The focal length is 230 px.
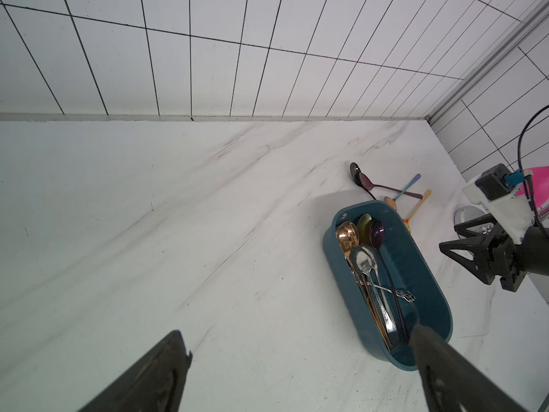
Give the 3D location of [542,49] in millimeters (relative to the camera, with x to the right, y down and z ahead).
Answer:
(652, -357, 505)

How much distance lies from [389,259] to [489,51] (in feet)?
2.077

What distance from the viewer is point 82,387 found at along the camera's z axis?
0.264m

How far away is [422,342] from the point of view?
0.261ft

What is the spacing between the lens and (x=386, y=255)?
0.440m

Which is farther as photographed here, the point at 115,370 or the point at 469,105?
the point at 469,105

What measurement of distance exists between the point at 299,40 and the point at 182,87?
0.711ft

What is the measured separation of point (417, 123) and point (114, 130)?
2.688ft

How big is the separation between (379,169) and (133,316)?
0.560 meters

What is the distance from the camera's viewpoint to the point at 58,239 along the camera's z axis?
0.316 meters

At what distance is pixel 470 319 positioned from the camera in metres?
0.453

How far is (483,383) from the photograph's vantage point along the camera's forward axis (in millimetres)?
57

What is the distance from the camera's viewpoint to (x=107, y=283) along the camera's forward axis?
0.310 m

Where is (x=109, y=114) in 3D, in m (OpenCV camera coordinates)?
(-0.271, -0.143, 0.411)

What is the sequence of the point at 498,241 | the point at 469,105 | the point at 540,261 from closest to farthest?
the point at 540,261, the point at 498,241, the point at 469,105

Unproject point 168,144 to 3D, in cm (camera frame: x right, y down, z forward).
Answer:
(-18.2, -10.0, 42.0)

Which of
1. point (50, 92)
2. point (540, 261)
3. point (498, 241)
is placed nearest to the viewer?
point (540, 261)

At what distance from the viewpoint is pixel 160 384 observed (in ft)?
0.260

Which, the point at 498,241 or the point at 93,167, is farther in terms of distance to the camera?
the point at 93,167

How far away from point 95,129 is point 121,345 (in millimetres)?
305

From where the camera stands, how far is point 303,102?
535mm

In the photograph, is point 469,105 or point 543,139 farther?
point 469,105

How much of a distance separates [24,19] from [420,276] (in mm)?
640
